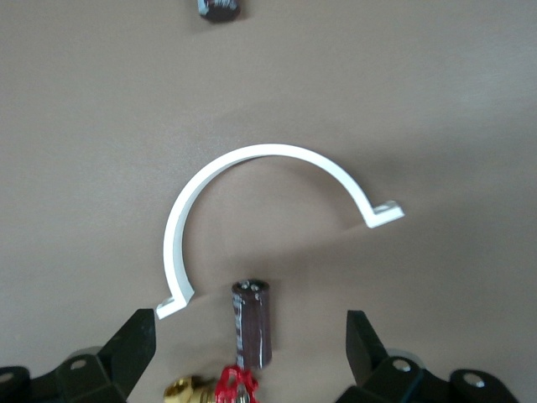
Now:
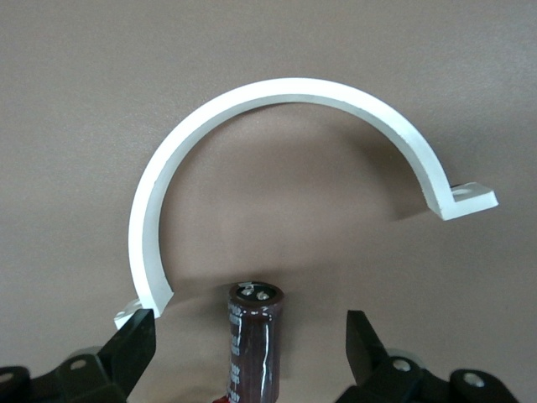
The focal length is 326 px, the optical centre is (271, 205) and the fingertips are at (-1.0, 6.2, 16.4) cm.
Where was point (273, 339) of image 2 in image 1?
[264, 317]
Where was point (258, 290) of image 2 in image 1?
[251, 284]
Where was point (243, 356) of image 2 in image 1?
[244, 330]
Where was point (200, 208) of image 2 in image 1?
[209, 231]
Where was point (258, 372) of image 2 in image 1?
[255, 340]
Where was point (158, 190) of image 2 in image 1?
[180, 220]
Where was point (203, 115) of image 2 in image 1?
[208, 171]
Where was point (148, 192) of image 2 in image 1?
[175, 223]
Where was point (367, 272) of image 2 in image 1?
[327, 266]
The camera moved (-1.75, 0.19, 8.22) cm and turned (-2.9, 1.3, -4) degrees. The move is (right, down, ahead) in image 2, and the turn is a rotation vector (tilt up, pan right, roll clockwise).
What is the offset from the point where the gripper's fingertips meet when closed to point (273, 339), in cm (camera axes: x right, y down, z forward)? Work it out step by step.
Same point in image 1: (264, 317)
Lens distortion: small
With the camera's turn undone = (264, 317) rotated by (2.9, -1.3, 4) degrees = (250, 298)
Disparity in y = 298 - 339 = -41 px
Pixels from centre = 298 - 205 = 93 px
Depth = (focal length * move down - pixels from centre * move ahead) / disparity = (326 * 0.19 - 93 * 8.22) / (-41) = (61.94 - 764.46) / (-41) = -702.52 / (-41) = 17.1 cm
Right of the camera = (x - centre x) * depth / focal length = (273 - 271) * 17.1 / 326 = 0.1 cm
Down from the camera = (y - centre y) * depth / focal length = (339 - 205) * 17.1 / 326 = 7.0 cm
From the fingertips = (right, down, depth) - fingertips = (0.1, 7.0, 17.1) - (-1.0, 6.2, 16.4) = (1.1, 0.8, 0.7) cm
Is that point where the fingertips would close? maybe
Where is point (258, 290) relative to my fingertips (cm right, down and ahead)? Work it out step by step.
Same point in image 1: (251, 284)
Lens distortion: small
With the camera's turn undone = (251, 284) rotated by (2.9, -1.3, 4) degrees = (239, 265)
Disparity in y = 265 - 290 = -25 px
Pixels from centre = 265 - 205 = 60 px
Depth = (focal length * move down - pixels from centre * move ahead) / disparity = (326 * 0.19 - 60 * 8.22) / (-25) = (61.94 - 493.2) / (-25) = -431.26 / (-25) = 17.3 cm
Right of the camera = (x - centre x) * depth / focal length = (258 - 271) * 17.3 / 326 = -0.7 cm
Down from the camera = (y - centre y) * depth / focal length = (290 - 205) * 17.3 / 326 = 4.5 cm
From the fingertips = (right, down, depth) - fingertips = (-0.7, 4.5, 17.3) - (-1.0, 6.2, 16.4) = (0.3, -1.7, 0.9) cm
Is that point where the fingertips would close? maybe
